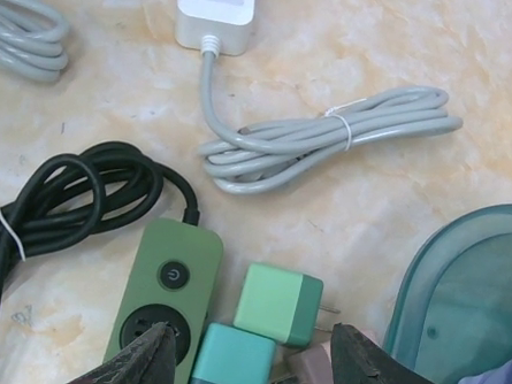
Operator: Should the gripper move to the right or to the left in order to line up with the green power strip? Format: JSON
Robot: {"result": "left"}
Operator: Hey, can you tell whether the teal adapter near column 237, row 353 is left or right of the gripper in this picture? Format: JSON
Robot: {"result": "left"}
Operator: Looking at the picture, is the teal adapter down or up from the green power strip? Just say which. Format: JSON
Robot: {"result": "down"}
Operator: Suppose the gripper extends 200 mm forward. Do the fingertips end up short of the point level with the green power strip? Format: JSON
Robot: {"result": false}
